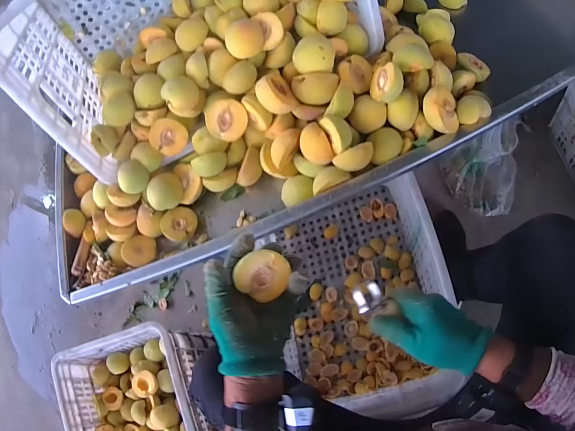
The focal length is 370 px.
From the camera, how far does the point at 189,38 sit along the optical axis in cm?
55.1

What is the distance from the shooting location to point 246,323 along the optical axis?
362mm

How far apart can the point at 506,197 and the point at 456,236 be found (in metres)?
0.18

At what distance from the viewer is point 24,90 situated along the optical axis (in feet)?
1.30

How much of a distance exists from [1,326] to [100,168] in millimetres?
1160

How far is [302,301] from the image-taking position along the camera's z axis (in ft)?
2.97

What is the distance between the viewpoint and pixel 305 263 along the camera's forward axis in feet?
3.12

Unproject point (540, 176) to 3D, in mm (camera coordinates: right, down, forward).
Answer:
(734, -82, 889)

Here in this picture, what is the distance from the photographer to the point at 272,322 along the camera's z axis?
388mm

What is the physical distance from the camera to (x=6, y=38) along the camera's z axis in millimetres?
369

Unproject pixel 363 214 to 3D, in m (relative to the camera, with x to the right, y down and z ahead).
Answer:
(0.193, -0.001, 0.935)

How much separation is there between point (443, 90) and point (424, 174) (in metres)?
0.44

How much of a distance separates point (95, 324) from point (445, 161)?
111.7cm

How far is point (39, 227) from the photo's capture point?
1.23m

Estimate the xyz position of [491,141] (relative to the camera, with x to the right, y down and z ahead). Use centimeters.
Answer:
(53.6, -17.2, 85.0)

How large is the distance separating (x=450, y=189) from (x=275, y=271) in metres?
0.68

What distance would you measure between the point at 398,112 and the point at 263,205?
25.3 cm

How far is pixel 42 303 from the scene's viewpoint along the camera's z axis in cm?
111.9
